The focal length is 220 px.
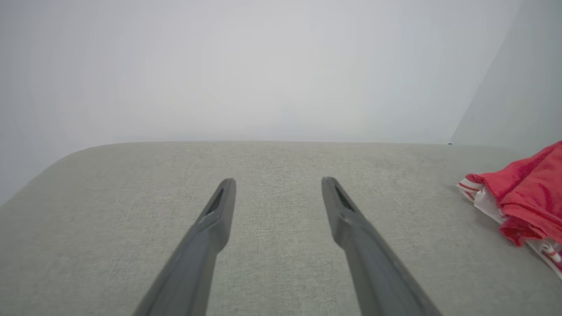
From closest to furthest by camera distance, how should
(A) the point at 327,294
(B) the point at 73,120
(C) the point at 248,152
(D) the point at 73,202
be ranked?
1. (A) the point at 327,294
2. (D) the point at 73,202
3. (C) the point at 248,152
4. (B) the point at 73,120

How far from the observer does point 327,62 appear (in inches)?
20.73

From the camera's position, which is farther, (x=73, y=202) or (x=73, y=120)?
(x=73, y=120)

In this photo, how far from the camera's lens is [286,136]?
60.7cm

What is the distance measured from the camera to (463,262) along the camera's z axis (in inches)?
8.62

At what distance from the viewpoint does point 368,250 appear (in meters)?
0.064

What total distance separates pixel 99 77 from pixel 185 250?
572 mm

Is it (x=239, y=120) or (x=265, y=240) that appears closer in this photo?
(x=265, y=240)

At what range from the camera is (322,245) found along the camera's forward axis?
226 millimetres

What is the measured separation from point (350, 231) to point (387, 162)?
0.353 m

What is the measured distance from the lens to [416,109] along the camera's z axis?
639 mm

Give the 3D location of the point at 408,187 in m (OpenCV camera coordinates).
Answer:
(0.192, 0.054, 0.319)

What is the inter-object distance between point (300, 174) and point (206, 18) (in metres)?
0.375

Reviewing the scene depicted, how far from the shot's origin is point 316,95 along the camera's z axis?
56.4 centimetres

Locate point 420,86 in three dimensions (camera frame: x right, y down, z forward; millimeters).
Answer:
(399, -186, 603)

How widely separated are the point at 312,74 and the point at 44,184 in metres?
0.541

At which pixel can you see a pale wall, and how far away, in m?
(263,66), 0.507 m

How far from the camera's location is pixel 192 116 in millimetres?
537
